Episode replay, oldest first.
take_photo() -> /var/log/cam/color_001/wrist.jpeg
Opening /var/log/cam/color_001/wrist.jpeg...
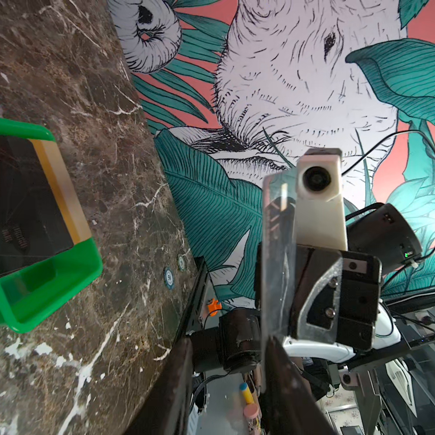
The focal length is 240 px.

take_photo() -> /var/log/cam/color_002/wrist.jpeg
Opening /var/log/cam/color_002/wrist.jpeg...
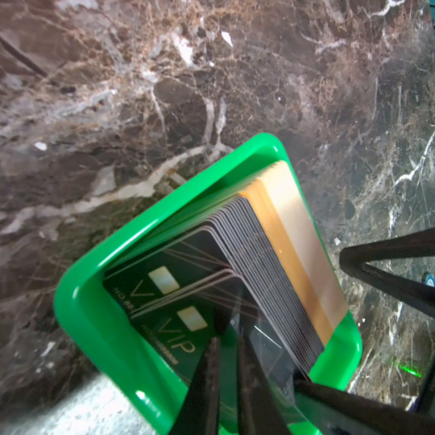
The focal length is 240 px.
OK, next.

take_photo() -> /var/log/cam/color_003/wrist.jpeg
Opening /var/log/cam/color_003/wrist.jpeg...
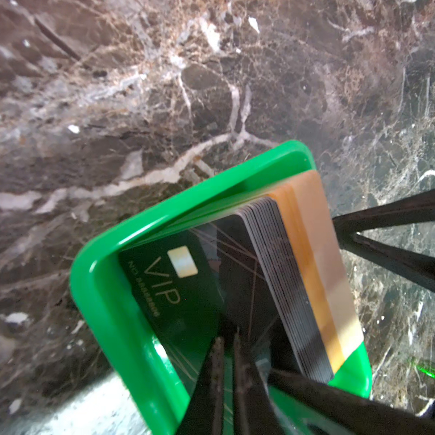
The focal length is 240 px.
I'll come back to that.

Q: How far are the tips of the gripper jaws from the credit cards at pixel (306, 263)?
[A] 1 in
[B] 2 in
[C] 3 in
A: B
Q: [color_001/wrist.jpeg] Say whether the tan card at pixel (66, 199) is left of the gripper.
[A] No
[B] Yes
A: B
